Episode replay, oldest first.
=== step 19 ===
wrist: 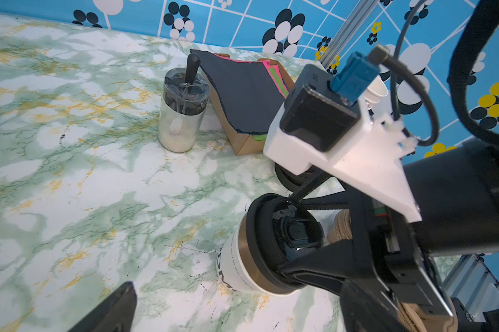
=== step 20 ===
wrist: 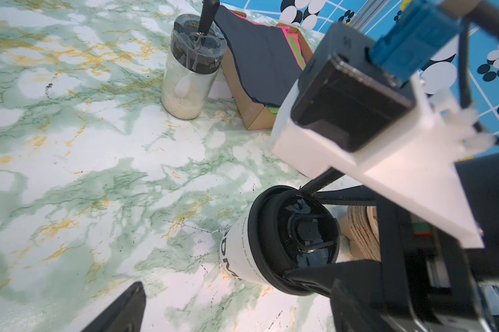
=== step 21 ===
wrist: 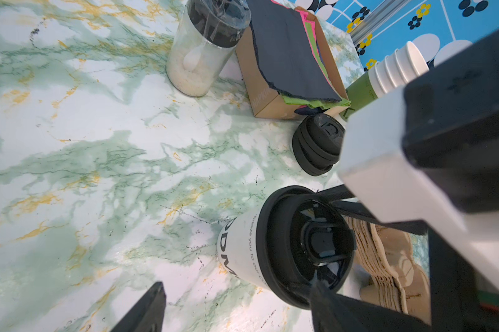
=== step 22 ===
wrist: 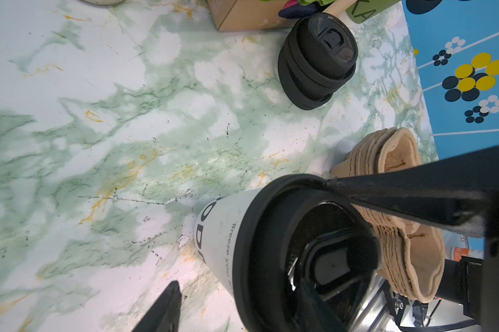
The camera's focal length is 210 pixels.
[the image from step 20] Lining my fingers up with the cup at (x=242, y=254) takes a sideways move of 7 mm right.
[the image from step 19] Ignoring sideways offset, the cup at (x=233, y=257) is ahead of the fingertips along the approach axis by 95 mm.
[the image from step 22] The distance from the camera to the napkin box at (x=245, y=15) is 213 mm.
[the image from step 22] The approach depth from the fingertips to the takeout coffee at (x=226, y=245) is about 22 mm.
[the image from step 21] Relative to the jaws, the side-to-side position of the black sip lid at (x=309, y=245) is 54 mm right.
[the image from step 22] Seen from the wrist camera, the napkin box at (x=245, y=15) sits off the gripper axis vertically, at 126 mm up.
